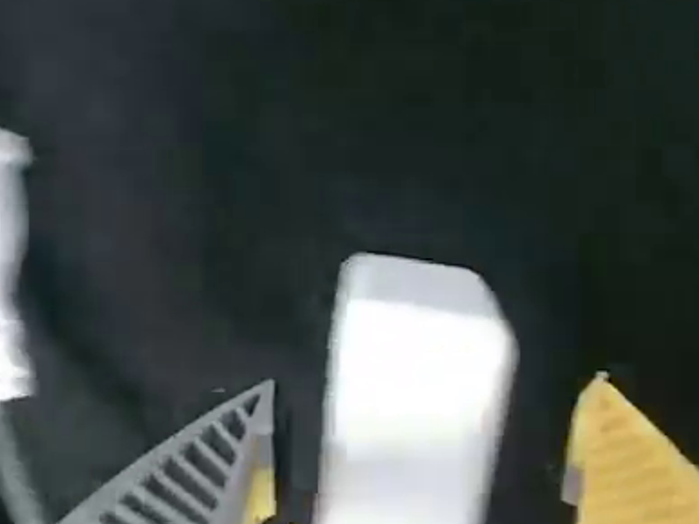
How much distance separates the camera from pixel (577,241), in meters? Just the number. 0.125
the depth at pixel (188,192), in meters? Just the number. 0.124
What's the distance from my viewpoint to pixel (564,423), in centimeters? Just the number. 13.1
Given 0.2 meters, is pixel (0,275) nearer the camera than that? yes
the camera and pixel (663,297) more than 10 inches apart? no
